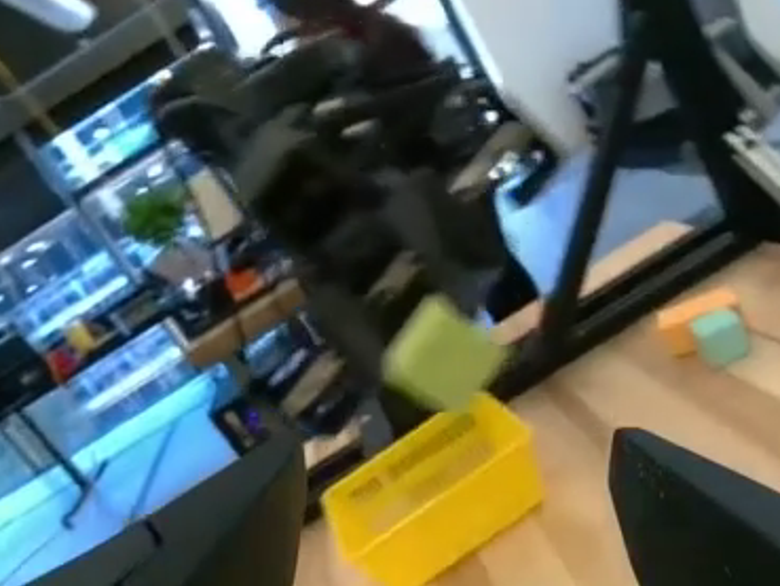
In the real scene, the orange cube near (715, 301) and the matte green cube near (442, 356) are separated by thirty-seven centimetres, point to point.
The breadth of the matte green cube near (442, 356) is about four centimetres.
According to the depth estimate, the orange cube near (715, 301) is fifty-three centimetres from the camera.
